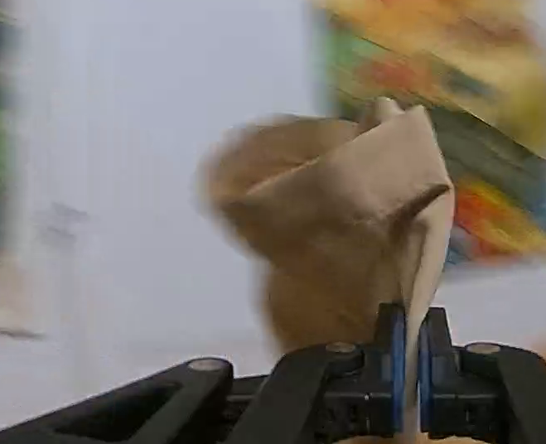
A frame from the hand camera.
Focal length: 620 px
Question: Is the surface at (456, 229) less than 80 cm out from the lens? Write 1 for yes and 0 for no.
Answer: 1

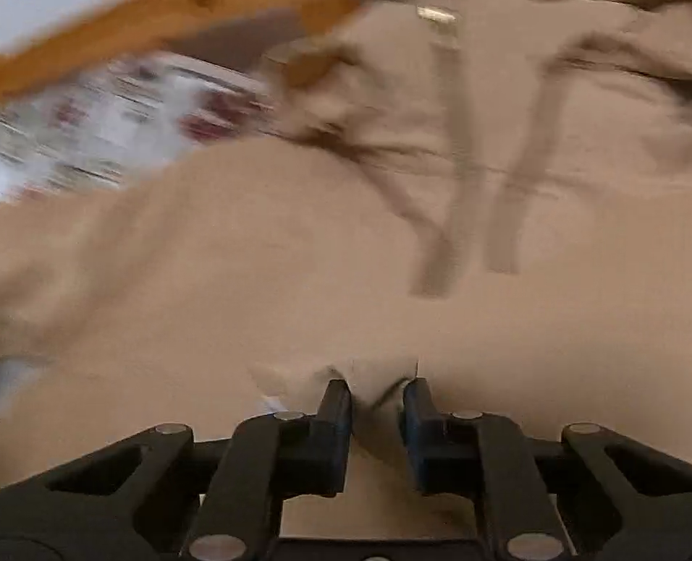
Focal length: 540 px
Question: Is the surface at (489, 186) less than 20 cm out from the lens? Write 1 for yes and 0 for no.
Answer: 0

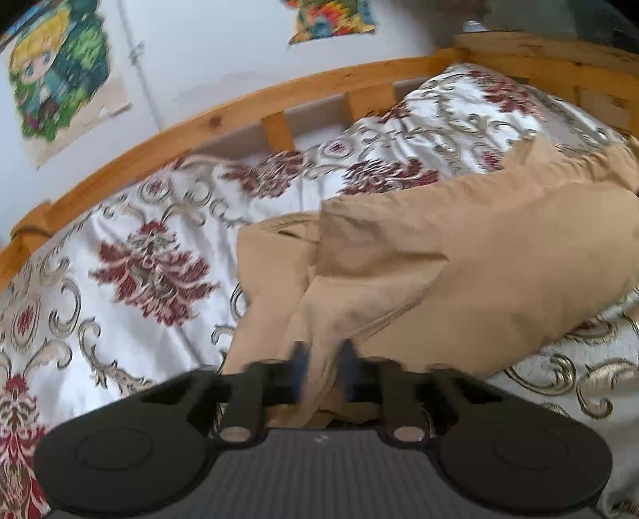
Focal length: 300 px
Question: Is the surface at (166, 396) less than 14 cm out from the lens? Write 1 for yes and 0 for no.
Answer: 1

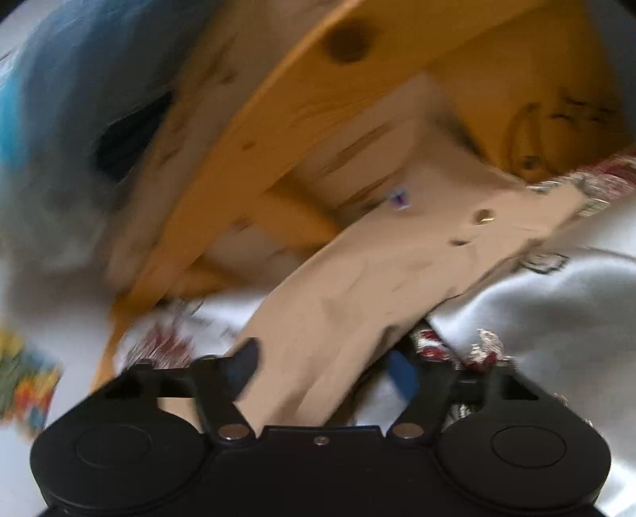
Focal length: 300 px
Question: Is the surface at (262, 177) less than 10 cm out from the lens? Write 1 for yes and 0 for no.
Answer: 0

